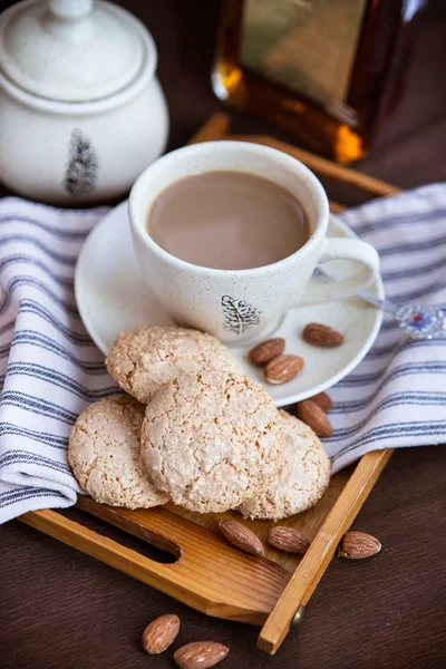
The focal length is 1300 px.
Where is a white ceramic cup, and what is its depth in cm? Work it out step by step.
Location: (250, 287)
Endpoints: (129, 211), (361, 289)
Apparent size = sqrt((361 - 129)^2 + (289 - 211)^2) = 245 px
Physical size: about 11.5 cm
Distance = focal length * physical size / apparent size = 1300 * 11.5 / 245 = 61.0 cm
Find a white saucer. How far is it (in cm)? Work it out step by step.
Location: (139, 307)
Endpoints: (77, 273), (369, 347)
Apparent size = sqrt((369 - 77)^2 + (347 - 273)^2) = 301 px
Physical size: about 14.9 cm
Distance = focal length * physical size / apparent size = 1300 * 14.9 / 301 = 64.4 cm
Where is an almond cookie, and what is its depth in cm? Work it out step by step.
Location: (212, 440)
Endpoints: (142, 445), (282, 436)
Apparent size = sqrt((282 - 142)^2 + (445 - 436)^2) = 140 px
Physical size: about 6.0 cm
Distance = focal length * physical size / apparent size = 1300 * 6.0 / 140 = 55.7 cm
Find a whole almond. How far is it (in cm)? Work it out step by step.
Location: (200, 655)
Endpoints: (174, 659), (229, 650)
Apparent size = sqrt((229 - 174)^2 + (659 - 650)^2) = 56 px
Physical size: about 2.3 cm
Distance = focal length * physical size / apparent size = 1300 * 2.3 / 56 = 53.4 cm
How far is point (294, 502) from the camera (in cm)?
57.5
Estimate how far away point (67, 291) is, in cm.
66.4
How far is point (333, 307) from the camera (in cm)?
65.5
